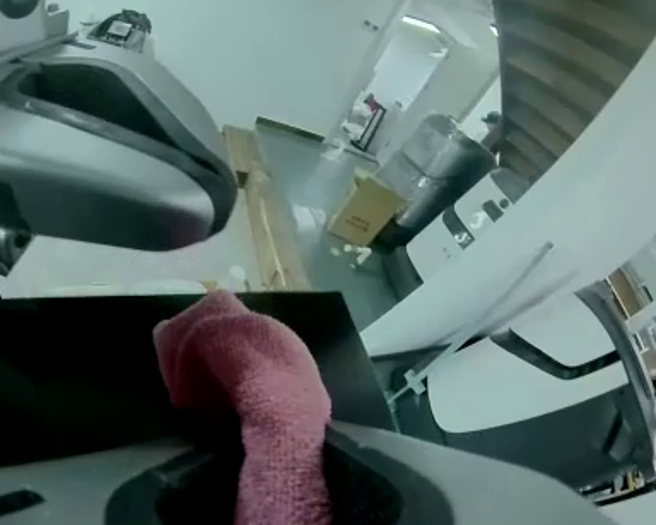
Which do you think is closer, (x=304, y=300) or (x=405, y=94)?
(x=304, y=300)

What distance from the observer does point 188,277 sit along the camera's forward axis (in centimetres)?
155.8

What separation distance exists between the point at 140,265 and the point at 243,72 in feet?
7.765

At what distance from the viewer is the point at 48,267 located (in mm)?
1015

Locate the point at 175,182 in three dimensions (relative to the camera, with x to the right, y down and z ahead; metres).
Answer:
(-0.038, -0.022, 0.058)

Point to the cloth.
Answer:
[274, 426]

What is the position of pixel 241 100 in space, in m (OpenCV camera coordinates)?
(-0.915, -1.901, 2.658)

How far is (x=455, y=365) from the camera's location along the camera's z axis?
1.092 metres

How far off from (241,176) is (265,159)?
35.1 centimetres

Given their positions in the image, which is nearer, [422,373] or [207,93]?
[422,373]

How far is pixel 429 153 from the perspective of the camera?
194.6 cm

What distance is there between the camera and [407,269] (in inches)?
74.73

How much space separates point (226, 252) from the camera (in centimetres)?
185.0

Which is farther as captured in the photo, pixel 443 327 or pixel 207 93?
pixel 207 93

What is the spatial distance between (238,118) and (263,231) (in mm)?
1871

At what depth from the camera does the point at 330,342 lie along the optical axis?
175 mm

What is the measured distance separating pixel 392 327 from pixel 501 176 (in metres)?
1.167

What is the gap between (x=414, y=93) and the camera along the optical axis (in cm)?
342.1
